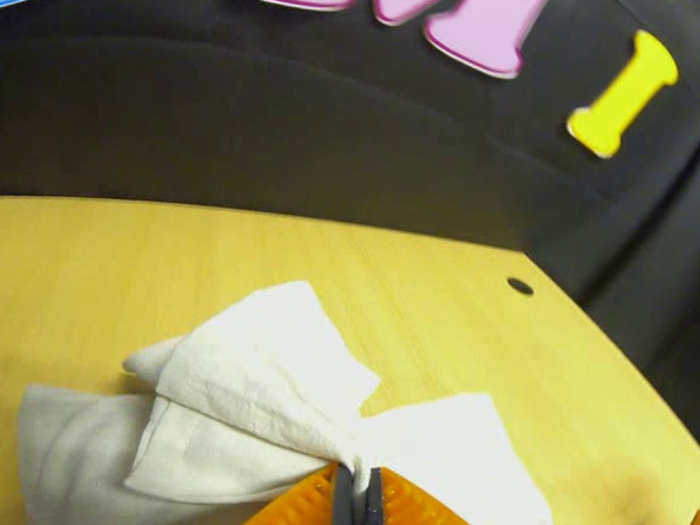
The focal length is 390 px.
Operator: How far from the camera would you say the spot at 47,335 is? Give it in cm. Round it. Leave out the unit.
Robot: 23
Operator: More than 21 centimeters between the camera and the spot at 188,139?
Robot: yes
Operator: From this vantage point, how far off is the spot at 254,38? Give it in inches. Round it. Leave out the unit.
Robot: 11
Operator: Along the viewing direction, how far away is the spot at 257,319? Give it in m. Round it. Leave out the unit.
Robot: 0.16
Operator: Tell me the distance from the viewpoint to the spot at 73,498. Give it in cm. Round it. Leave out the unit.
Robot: 11
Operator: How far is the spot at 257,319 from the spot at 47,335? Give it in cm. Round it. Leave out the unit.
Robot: 22
